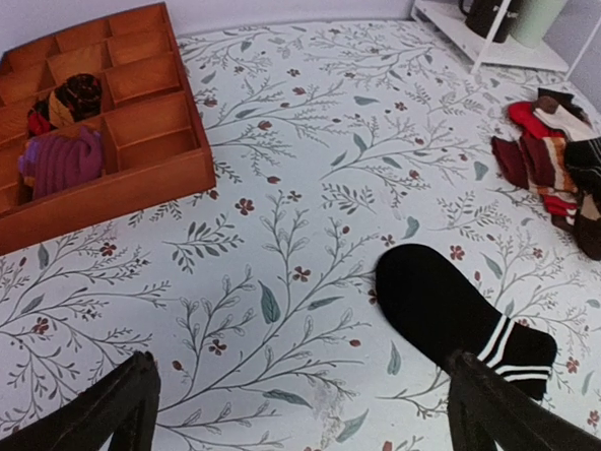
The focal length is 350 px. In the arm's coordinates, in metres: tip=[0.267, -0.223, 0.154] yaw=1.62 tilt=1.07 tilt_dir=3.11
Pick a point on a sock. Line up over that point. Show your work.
Sock: at (429, 303)
Spot straight below the gripper: (275, 400)
Error right in the image ~ 0.122 m
Error up in the image ~ 0.072 m
Image right, in the arm's axes = (cos(yaw), sin(yaw)) = (cos(1.62), sin(1.62)) = (-0.049, 0.999)
Image up, in the arm's axes = (-sin(yaw), cos(yaw)) = (-0.999, -0.049)
Move = error right * image right + error up * image up = 0.122 * (-0.049, 0.999) + 0.072 * (-0.999, -0.049) = (-0.078, 0.118) m
Goal = tip + move = (0.267, -0.223) + (-0.078, 0.118) = (0.189, -0.105) m
Length of the move = sqrt((-0.078)**2 + 0.118**2) = 0.141 m
Lined up to begin with (within 0.02 m)? 0.141 >= 0.02, so no
